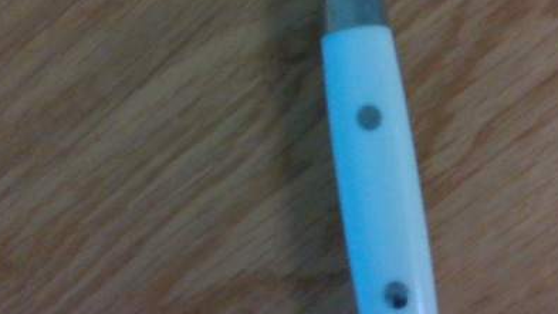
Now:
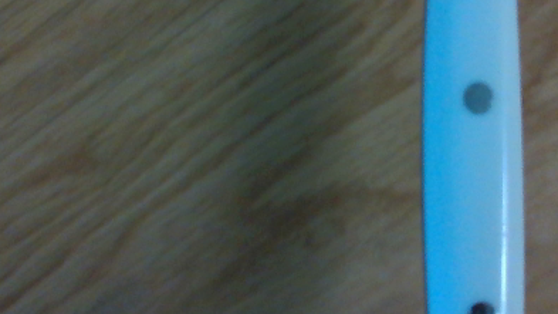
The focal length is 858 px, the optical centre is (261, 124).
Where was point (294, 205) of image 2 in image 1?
[202, 294]
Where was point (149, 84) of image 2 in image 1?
[58, 187]
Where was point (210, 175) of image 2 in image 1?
[120, 271]
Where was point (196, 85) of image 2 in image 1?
[103, 185]
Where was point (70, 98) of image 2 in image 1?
out of view
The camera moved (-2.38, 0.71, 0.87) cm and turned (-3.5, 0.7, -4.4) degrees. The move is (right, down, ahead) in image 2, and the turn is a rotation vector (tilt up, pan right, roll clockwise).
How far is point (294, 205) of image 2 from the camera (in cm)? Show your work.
In image 1: (202, 294)
Lens distortion: small
Without the rotation = (202, 294) rotated by (3.5, -0.7, 4.4) degrees = (181, 235)
Disparity in x = 181 - 294 = -113 px
Pixels from centre = 181 - 261 = -80 px
Depth = (focal length * move right - pixels from centre * move ahead) / disparity = (858 * (-2.38) - (-80) * 0.87) / (-113) = (-2042.04 - (-69.6)) / (-113) = -1972.44 / (-113) = 17.5 cm
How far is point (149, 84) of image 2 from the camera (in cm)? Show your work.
In image 1: (58, 187)
Lens distortion: small
Without the rotation = (58, 187) rotated by (3.5, -0.7, 4.4) degrees = (45, 118)
Disparity in x = 45 - 149 = -104 px
Pixels from centre = 45 - 261 = -216 px
Depth = (focal length * move right - pixels from centre * move ahead) / disparity = (858 * (-2.38) - (-216) * 0.87) / (-104) = (-2042.04 - (-187.92)) / (-104) = -1854.12 / (-104) = 17.8 cm
